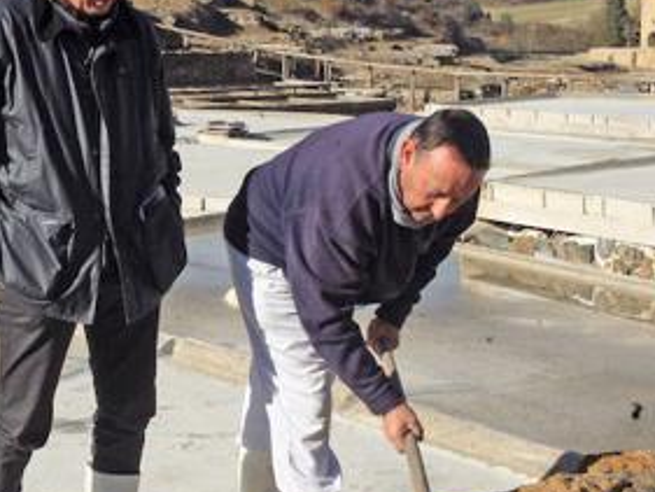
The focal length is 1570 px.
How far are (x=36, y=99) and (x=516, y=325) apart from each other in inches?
147

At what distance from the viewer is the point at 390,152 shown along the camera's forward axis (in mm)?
3456

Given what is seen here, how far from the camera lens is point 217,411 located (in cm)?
527

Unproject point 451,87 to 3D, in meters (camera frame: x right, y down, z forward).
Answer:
(2.43, -3.12, 31.04)

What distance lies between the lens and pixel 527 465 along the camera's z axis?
15.4ft

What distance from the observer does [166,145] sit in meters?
3.60

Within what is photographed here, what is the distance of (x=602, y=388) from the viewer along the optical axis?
570 cm

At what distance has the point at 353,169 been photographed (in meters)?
3.49

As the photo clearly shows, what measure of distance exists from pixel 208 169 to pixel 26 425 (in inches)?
287

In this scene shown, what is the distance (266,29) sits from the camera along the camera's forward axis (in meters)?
38.3

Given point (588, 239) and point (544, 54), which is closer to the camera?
point (588, 239)

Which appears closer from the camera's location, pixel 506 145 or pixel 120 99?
pixel 120 99

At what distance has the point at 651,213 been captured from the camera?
7.57 metres

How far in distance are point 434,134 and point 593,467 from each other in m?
1.45

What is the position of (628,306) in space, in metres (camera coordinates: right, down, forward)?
(1.34, 0.27, 7.05)

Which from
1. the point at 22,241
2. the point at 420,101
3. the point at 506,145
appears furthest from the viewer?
the point at 420,101

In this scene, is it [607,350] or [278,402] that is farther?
[607,350]

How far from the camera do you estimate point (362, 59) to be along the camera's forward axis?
3398 cm

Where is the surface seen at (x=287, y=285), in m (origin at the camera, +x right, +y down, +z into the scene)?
(-0.09, 0.09, 3.71)

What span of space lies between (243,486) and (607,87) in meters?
23.6

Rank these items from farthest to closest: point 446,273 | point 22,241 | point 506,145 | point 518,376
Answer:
1. point 506,145
2. point 446,273
3. point 518,376
4. point 22,241

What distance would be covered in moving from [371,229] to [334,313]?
0.67 ft

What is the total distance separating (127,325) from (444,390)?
2.31m
